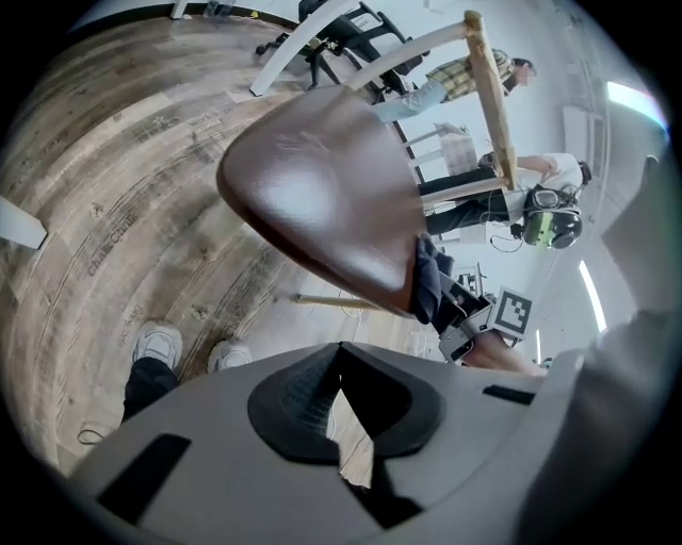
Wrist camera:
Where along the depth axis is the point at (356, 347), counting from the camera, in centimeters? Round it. 10 cm
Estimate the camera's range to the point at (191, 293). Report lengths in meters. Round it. 0.32 m
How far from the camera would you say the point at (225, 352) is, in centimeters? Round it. 33 cm
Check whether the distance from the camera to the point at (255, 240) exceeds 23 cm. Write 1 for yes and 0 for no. 1
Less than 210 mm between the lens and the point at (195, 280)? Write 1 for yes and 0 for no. 0
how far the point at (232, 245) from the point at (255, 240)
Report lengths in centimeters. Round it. 7 cm
